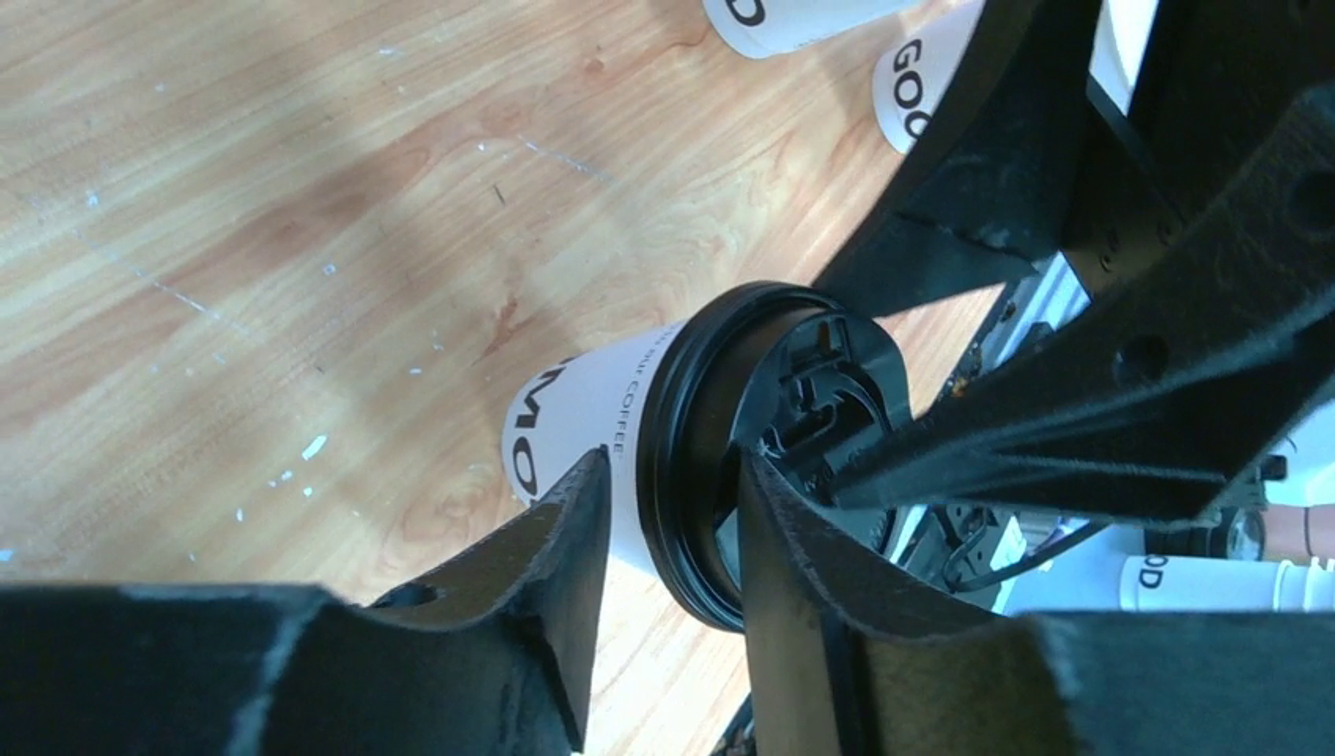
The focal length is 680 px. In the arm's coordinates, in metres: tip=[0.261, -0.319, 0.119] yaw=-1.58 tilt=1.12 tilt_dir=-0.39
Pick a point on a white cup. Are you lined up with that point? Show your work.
White cup: pixel (758, 38)
Spot straight below the gripper: (673, 464)
Gap right in the picture ≈ 0.114 m
Gap up in the picture ≈ 0.189 m
Picture right, in the arm's axes = (cos(yaw), sin(yaw)) = (cos(-1.58), sin(-1.58)) = (-0.009, -1.000)
Picture up, in the arm's axes = (-sin(yaw), cos(yaw)) = (1.000, -0.009)
Move = gap right * picture right + gap up * picture up = 0.114 * (-0.009, -1.000) + 0.189 * (1.000, -0.009) = (0.188, -0.116) m
Target = tip + move = (0.261, -0.319) + (0.188, -0.116) = (0.449, -0.435) m
Length of the move = sqrt(0.188^2 + (-0.116)^2) = 0.221 m
Lined up (within 0.02 m)? 0.221 >= 0.02, so no
